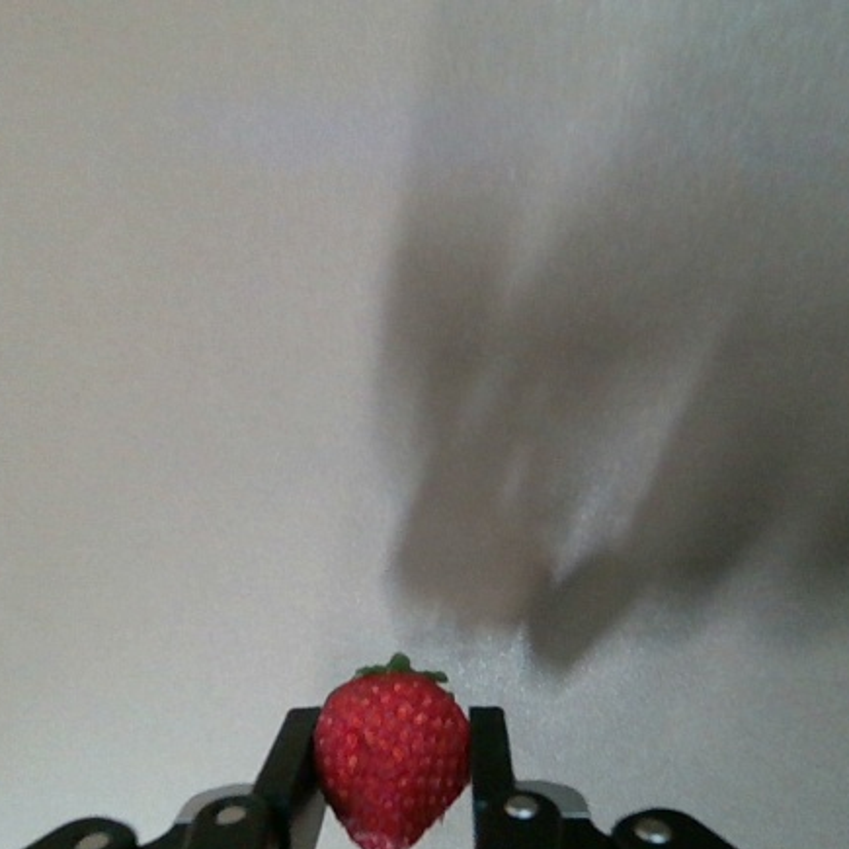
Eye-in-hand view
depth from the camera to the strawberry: 139 millimetres.
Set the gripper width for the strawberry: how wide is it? 29 millimetres.
